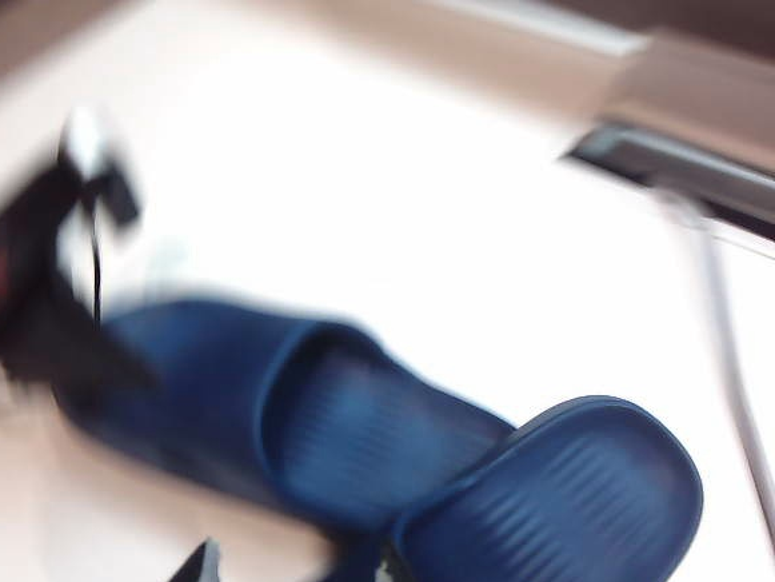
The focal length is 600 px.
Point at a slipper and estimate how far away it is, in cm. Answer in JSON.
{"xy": [284, 413], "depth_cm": 32.8}
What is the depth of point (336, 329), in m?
0.345
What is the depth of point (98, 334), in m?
0.305
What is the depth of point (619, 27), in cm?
51.1
